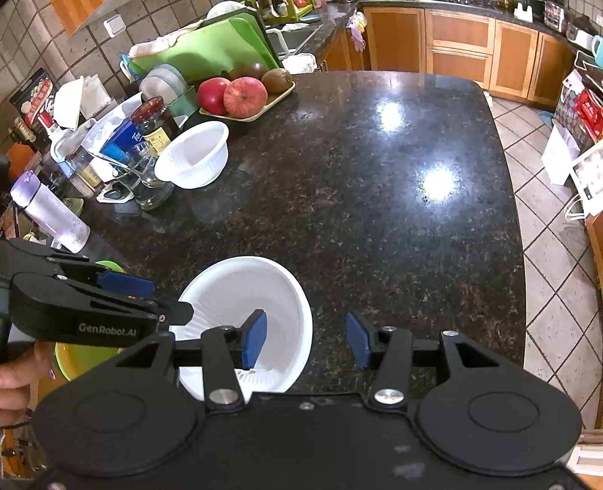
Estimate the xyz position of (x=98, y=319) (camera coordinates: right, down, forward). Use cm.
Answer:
(-11.2, 3.8, 11.5)

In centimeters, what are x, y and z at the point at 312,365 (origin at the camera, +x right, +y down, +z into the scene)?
(0.3, 10.1, 22.8)

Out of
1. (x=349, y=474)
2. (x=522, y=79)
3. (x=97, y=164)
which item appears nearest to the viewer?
(x=349, y=474)

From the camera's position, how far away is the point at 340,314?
0.247 meters

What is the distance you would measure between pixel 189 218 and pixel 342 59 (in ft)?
4.995

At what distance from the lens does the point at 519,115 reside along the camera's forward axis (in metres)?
1.617

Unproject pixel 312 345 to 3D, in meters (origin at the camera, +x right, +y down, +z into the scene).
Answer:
(0.003, 0.086, 0.238)

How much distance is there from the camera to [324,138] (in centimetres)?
37.9

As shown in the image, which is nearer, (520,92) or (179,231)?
(179,231)

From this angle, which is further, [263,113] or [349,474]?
[263,113]

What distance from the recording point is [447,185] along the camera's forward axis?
0.293 meters

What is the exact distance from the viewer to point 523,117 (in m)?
1.596

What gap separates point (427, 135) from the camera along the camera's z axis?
0.341m

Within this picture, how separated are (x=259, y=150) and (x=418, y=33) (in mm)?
2116

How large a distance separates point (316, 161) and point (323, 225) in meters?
0.105

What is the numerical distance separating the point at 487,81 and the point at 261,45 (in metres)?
2.178

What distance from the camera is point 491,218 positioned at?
10.18 inches

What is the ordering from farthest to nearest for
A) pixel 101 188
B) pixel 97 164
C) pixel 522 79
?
1. pixel 522 79
2. pixel 101 188
3. pixel 97 164

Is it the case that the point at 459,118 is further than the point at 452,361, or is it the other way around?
the point at 459,118

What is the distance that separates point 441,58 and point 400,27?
0.415m

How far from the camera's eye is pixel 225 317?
0.212m

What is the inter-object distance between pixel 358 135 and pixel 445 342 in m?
0.346

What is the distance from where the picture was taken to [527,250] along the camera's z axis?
1.112m
